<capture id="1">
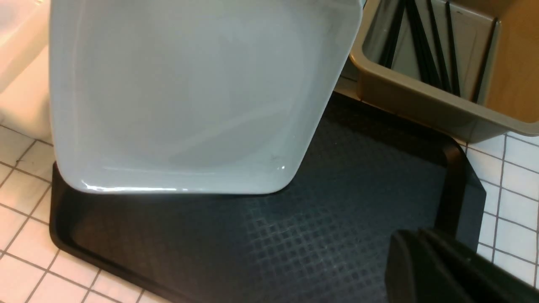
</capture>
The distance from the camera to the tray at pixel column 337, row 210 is 17 inches.
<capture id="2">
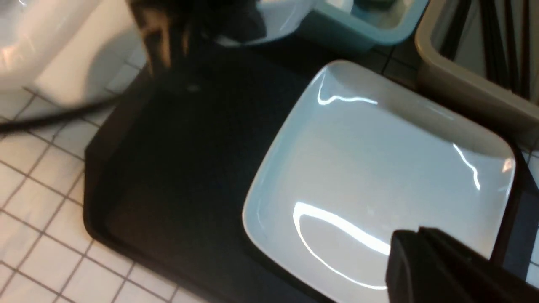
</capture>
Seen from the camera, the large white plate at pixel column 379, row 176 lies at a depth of 16 inches.
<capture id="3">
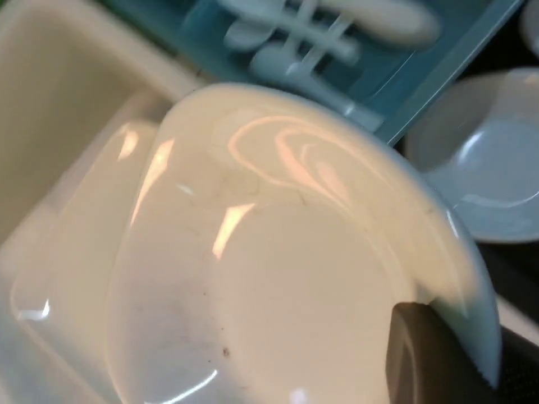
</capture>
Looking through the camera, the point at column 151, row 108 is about 19 inches away.
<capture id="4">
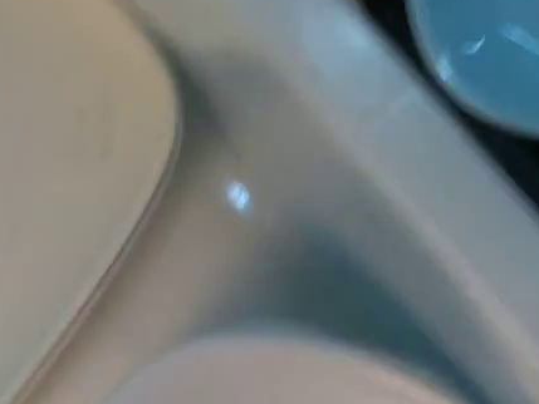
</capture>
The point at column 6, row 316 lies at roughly 14 inches from the camera.
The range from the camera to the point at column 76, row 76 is 13 inches.
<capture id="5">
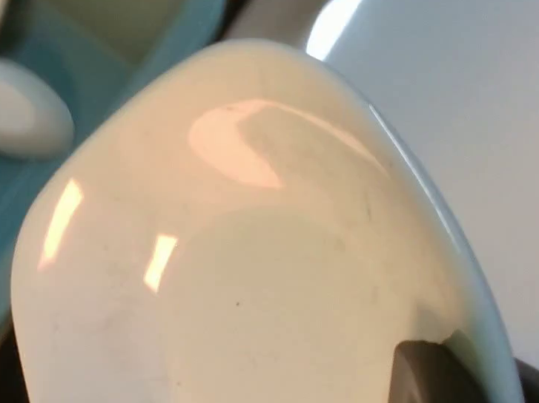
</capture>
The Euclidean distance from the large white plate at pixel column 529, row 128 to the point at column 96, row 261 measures 9 inches.
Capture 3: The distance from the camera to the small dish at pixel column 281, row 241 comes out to 6 inches.
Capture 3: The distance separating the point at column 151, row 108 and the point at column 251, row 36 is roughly 5 inches.
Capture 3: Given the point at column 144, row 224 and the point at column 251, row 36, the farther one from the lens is the point at column 251, row 36.
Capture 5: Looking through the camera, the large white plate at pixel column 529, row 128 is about 13 inches away.
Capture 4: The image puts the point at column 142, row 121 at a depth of 13 inches.
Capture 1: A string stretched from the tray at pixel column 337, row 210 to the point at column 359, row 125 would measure 5 inches.
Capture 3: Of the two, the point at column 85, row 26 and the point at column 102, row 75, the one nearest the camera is the point at column 85, row 26.
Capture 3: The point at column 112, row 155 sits 18 inches from the camera.
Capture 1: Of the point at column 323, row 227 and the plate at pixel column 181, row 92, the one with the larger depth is the point at column 323, row 227.
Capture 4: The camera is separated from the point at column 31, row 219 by 14 inches.
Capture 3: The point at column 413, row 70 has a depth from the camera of 17 inches.
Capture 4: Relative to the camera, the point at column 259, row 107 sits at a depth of 11 inches.
